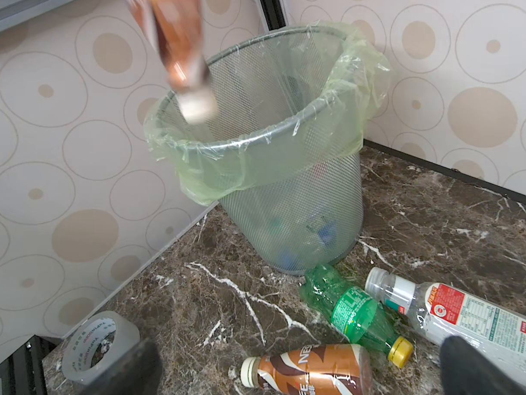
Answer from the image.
In the displayed image, does the brown bottle near column 324, row 375 lie down or up relative to the green bottle near column 350, row 310?
Options: down | up
Answer:
down
Which lateral direction should the green bottle near column 350, row 310 be displaced in so that it is horizontally centred in the frame, the camera remaining stationary?
Options: left | right
Answer:
left
Does the green bottle near column 350, row 310 come in narrower than 9 cm?
Options: No | Yes
Answer:
Yes
